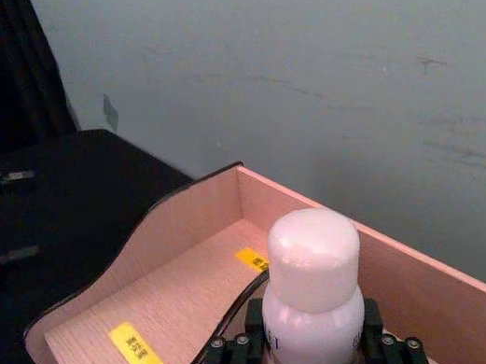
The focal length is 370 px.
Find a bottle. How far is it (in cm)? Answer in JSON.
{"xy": [312, 301], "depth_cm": 12.6}
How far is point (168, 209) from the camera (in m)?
0.278
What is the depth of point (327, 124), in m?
0.349
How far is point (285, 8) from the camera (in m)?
0.323
